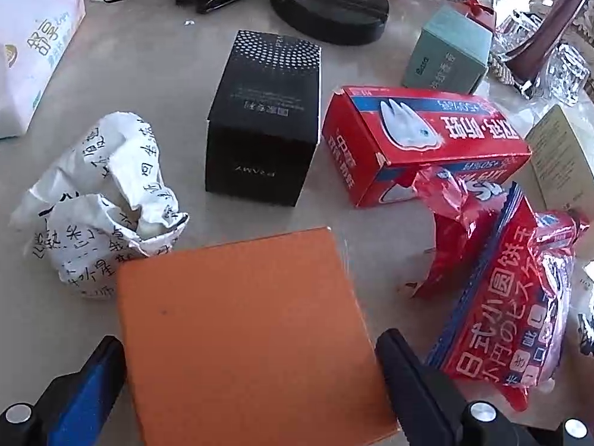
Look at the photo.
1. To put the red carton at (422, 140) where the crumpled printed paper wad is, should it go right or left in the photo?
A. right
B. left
B
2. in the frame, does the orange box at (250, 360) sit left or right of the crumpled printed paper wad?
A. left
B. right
B
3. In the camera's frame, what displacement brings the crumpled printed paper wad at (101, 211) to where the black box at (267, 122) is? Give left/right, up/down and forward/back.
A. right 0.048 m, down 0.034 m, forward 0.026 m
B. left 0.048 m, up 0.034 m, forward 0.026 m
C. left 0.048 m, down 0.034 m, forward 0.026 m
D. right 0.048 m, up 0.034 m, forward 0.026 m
D
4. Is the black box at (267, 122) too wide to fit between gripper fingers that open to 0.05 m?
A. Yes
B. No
B
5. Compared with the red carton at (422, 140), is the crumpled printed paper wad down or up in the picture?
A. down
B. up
A
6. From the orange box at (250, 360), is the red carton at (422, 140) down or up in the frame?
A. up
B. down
A
